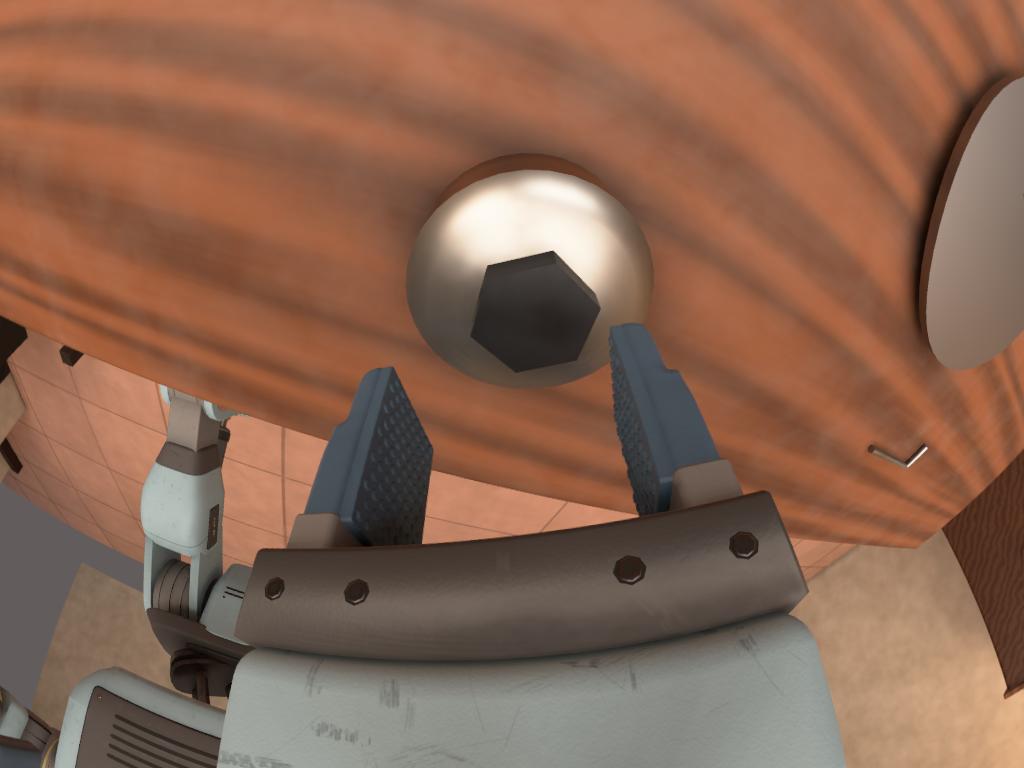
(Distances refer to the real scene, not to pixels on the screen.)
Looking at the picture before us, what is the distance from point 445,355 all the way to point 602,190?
3.62 inches

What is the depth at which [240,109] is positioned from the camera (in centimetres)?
14.0

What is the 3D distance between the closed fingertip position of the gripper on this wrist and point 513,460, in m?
0.164

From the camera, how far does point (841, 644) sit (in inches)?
82.13

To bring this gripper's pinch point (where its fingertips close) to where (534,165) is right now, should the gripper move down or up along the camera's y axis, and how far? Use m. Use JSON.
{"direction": "up", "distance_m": 0.082}

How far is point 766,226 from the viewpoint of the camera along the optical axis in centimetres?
18.2

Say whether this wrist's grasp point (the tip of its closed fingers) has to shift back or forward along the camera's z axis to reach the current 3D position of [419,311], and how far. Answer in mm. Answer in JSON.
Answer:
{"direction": "forward", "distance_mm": 38}

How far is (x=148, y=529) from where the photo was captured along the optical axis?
0.557 meters

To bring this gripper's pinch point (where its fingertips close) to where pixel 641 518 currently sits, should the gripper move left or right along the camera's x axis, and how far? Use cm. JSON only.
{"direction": "right", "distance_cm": 2.0}

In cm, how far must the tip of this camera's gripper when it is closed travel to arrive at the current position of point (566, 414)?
13.5

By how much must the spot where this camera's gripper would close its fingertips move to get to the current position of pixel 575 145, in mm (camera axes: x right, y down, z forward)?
(27, -102, 30)

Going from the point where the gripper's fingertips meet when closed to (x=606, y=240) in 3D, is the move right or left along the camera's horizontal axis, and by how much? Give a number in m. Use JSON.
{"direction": "right", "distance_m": 0.034}

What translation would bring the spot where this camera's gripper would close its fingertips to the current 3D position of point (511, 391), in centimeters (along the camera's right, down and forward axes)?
(0.0, 0.1, 11.8)

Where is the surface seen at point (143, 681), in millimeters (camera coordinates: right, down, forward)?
(-497, 401, 340)

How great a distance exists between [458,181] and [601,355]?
0.092 meters

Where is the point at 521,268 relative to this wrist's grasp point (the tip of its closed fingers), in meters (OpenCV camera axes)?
(0.003, -0.042, 0.012)

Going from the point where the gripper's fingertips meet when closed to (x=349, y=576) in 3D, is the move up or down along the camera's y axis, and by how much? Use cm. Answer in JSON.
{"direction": "down", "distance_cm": 2.9}

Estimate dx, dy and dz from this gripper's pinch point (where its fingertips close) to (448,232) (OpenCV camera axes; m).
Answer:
(-0.022, -0.056, 0.014)

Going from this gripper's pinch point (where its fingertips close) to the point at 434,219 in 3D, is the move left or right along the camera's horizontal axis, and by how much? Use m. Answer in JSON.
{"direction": "left", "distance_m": 0.028}

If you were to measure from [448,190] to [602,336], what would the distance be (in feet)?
0.278
